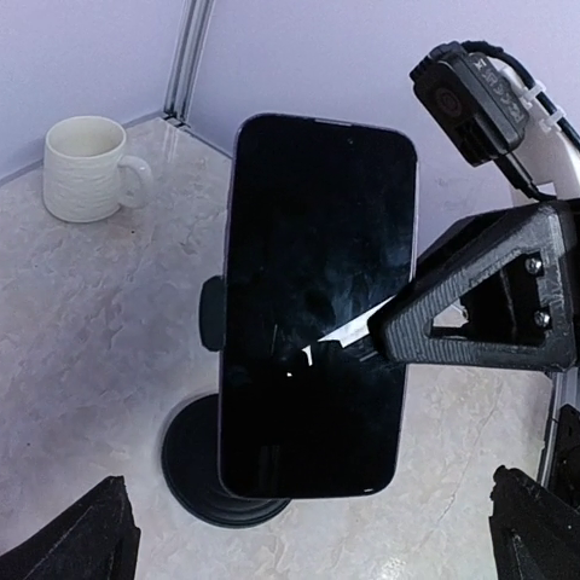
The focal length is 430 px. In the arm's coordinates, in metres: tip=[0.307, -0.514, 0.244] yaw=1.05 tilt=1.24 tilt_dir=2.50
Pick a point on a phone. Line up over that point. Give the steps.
Phone: pixel (323, 222)
Going straight down, the gripper lands at: (207, 575)
Offset right in the image ≈ 0.002 m
Offset up in the image ≈ 0.093 m
Image right, in the arm's axes = (cos(yaw), sin(yaw)) = (cos(1.05), sin(1.05)) = (0.498, 0.867)
Image up, in the arm's axes = (-sin(yaw), cos(yaw)) = (-0.867, 0.498)
Move = offset right × image right + offset up × image up = 0.002 × (0.498, 0.867) + 0.093 × (-0.867, 0.498) = (-0.080, 0.048) m
New position = tip + move = (0.307, -0.514) + (-0.080, 0.048) = (0.227, -0.466) m
Distance to move = √((-0.080)² + 0.048²) = 0.093 m
Already lined up (within 0.02 m)? 0.093 ≥ 0.02, so no
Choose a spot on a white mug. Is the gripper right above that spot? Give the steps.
White mug: pixel (83, 184)
Going straight down, the gripper lands at: (207, 575)
Offset right in the image ≈ -0.183 m
Offset up in the image ≈ 0.321 m
Image right, in the arm's axes = (cos(yaw), sin(yaw)) = (cos(1.05), sin(1.05)) = (0.498, 0.867)
Image up, in the arm's axes = (-sin(yaw), cos(yaw)) = (-0.867, 0.498)
Move = offset right × image right + offset up × image up = -0.183 × (0.498, 0.867) + 0.321 × (-0.867, 0.498) = (-0.369, 0.001) m
New position = tip + move = (0.307, -0.514) + (-0.369, 0.001) = (-0.062, -0.513) m
Distance to move = √((-0.369)² + 0.001²) = 0.369 m
Lined up (within 0.02 m)? 0.369 ≥ 0.02, so no
